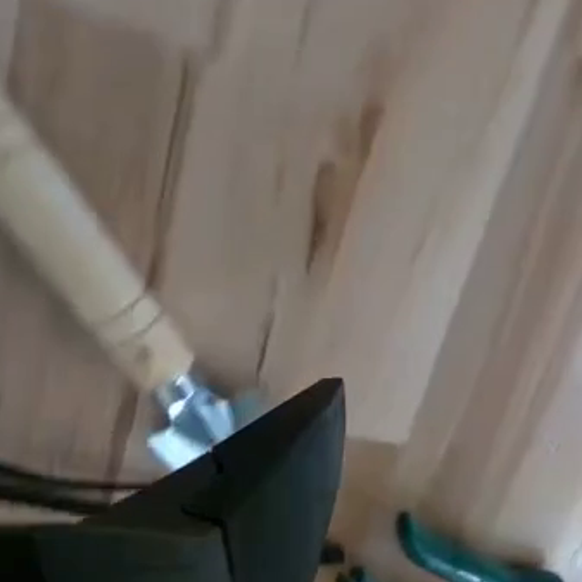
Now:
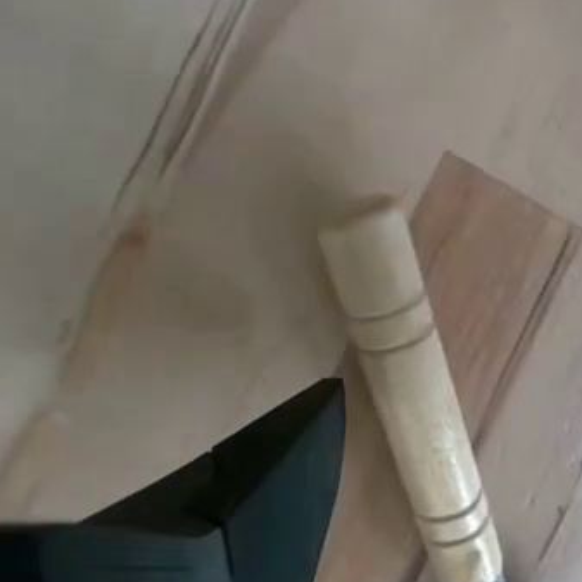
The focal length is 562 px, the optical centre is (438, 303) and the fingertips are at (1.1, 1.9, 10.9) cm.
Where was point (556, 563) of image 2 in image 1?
[277, 375]
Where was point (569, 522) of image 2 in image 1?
[276, 336]
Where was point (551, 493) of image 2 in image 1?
[249, 310]
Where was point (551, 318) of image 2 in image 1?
[192, 144]
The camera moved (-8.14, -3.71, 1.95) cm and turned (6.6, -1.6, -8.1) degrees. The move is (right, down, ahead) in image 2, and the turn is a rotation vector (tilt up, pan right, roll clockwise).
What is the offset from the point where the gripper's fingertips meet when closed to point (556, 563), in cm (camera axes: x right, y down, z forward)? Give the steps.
In image 1: (277, 375)
Lens distortion: small
With the camera's turn undone = (277, 375) rotated by (-6.6, 1.6, 8.1) degrees = (278, 418)
Shift in x = 278 - 556 = -278 px
Pixels from centre = 278 - 438 = -160 px
Depth = (focal length * move right - pixels from centre * move ahead) / shift = (562 * (-8.14) - (-160) * 1.95) / (-278) = (-4574.68 - (-312)) / (-278) = -4262.68 / (-278) = 15.3 cm
Right of the camera = (x - centre x) * depth / focal length = (556 - 438) * 15.3 / 562 = 3.2 cm
Down from the camera = (y - centre y) * depth / focal length = (563 - 303) * 15.3 / 562 = 7.1 cm
From the fingertips = (right, down, depth) - fingertips = (3.2, 7.1, 15.3) - (1.1, 1.9, 10.9) = (2.1, 5.2, 4.4) cm
Would the fingertips close on that exact spot? no
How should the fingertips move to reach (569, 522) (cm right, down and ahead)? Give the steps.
In image 1: (276, 336)
Lens distortion: small
With the camera's turn undone = (276, 336) rotated by (-6.6, 1.6, 8.1) degrees = (284, 379)
Shift in x = 284 - 569 = -285 px
Pixels from centre = 284 - 438 = -154 px
Depth = (focal length * move right - pixels from centre * move ahead) / shift = (562 * (-8.14) - (-154) * 1.95) / (-285) = (-4574.68 - (-300.3)) / (-285) = -4274.38 / (-285) = 15.0 cm
Right of the camera = (x - centre x) * depth / focal length = (569 - 438) * 15.0 / 562 = 3.5 cm
Down from the camera = (y - centre y) * depth / focal length = (522 - 303) * 15.0 / 562 = 5.8 cm
From the fingertips = (right, down, depth) - fingertips = (3.5, 5.8, 15.0) - (1.1, 1.9, 10.9) = (2.4, 3.9, 4.1) cm
Would the fingertips close on that exact spot? no
